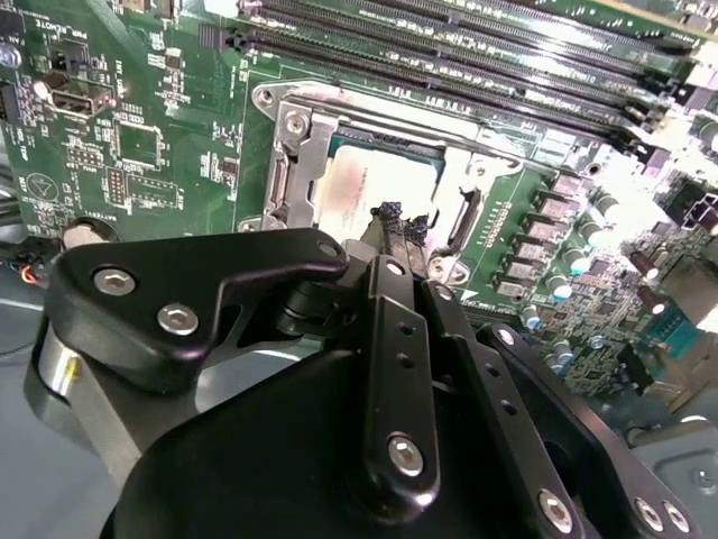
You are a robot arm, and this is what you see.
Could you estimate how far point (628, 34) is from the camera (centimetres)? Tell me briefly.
The distance between the lens and point (628, 34) is 13.9 cm.
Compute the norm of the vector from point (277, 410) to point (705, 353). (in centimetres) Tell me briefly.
The distance separating point (277, 410) and point (705, 353) is roughly 21.2 cm.
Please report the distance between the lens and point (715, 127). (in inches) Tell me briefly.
The camera sees point (715, 127) at a depth of 6.1 in.
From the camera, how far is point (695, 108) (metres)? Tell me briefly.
Point (695, 108) sits 0.138 m from the camera.
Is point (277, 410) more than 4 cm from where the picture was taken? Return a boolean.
true
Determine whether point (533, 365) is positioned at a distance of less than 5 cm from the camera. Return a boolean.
false
